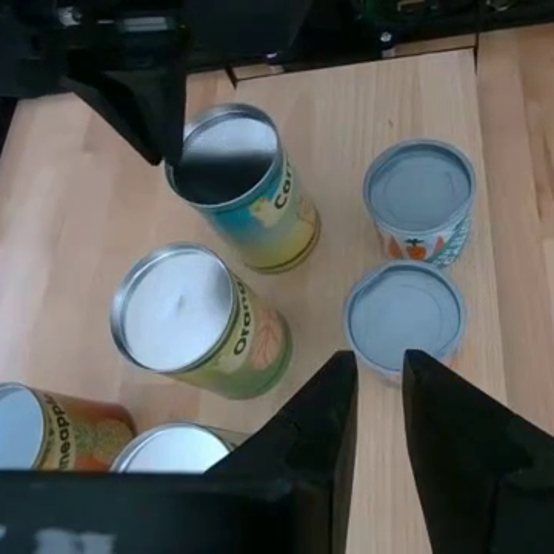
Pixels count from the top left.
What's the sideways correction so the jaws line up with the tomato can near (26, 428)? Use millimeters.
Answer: 190 millimeters to the left.
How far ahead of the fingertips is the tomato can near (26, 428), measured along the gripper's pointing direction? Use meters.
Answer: 0.148 meters.
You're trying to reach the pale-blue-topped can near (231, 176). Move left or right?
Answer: Left.
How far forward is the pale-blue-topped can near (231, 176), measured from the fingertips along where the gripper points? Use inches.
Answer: 7.0 inches.
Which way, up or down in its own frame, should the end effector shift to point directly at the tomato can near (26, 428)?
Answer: Down.
